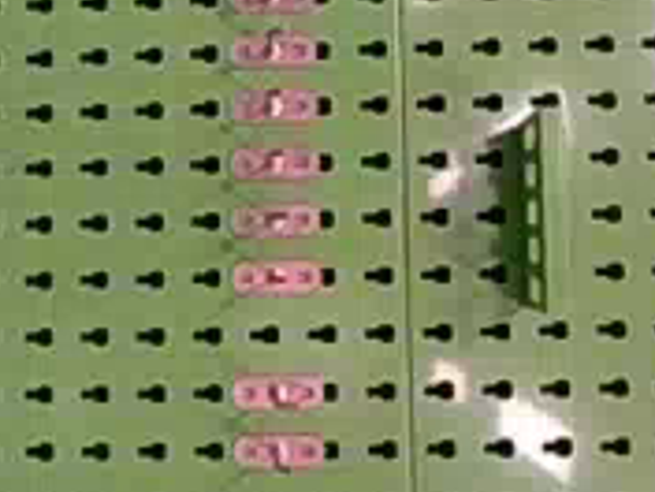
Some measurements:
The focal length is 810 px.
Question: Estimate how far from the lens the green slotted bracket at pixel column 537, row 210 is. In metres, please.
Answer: 0.669 m

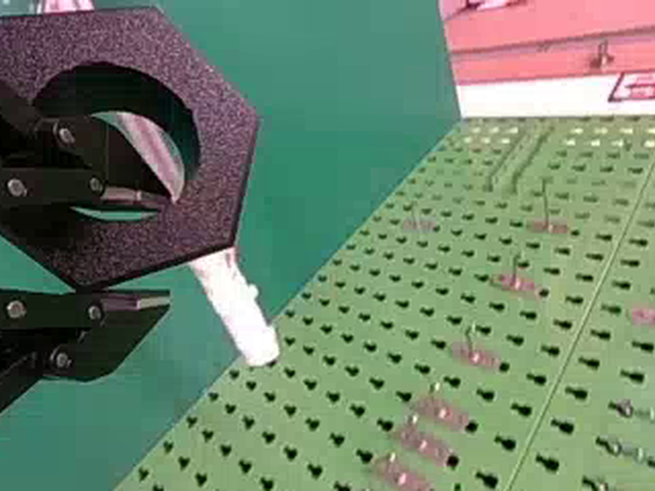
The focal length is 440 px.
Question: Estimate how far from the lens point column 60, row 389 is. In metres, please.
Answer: 0.635 m

